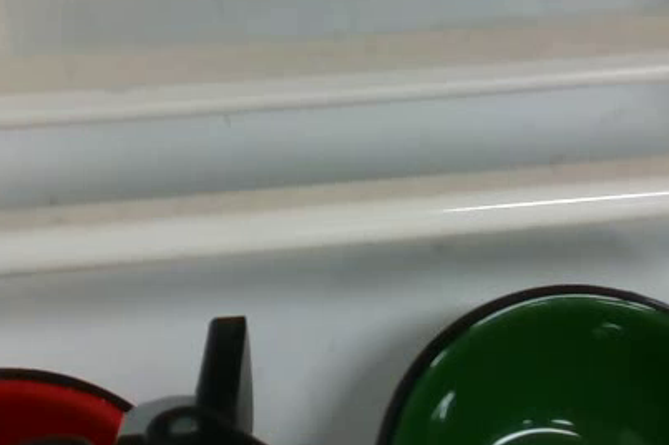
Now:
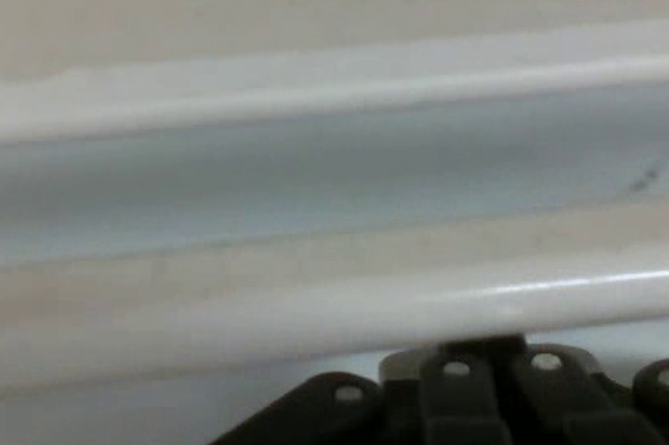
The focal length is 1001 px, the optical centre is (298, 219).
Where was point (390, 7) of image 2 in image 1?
[303, 61]
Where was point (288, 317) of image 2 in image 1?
[250, 229]
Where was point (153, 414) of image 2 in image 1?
[169, 348]
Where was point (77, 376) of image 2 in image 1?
[135, 258]
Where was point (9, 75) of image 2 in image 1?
[113, 89]
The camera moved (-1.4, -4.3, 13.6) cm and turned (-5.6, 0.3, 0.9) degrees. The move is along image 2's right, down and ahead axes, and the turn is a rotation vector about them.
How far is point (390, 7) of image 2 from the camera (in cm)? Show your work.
In image 1: (303, 61)
Lens distortion: small
With the camera's turn undone = (303, 61) rotated by (5.6, -0.3, -0.9) degrees = (294, -41)
Shift in x = 294 - 390 = -96 px
Pixels from centre = 294 - 298 = -4 px
Depth = (focal length * move right - pixels from centre * move ahead) / shift = (1001 * (-1.4) - (-4) * 13.6) / (-96) = (-1401.4 - (-54.4)) / (-96) = -1347 / (-96) = 14.0 cm
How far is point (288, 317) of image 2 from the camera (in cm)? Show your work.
In image 1: (250, 229)
Lens distortion: small
With the camera's turn undone = (250, 229) rotated by (5.6, -0.3, -0.9) degrees = (244, 132)
Shift in y = 132 - 317 = -185 px
Pixels from centre = 132 - 219 = -87 px
Depth = (focal length * move down - pixels from centre * move ahead) / shift = (1001 * (-4.3) - (-87) * 13.6) / (-185) = (-4304.3 - (-1183.2)) / (-185) = -3121.1 / (-185) = 16.9 cm
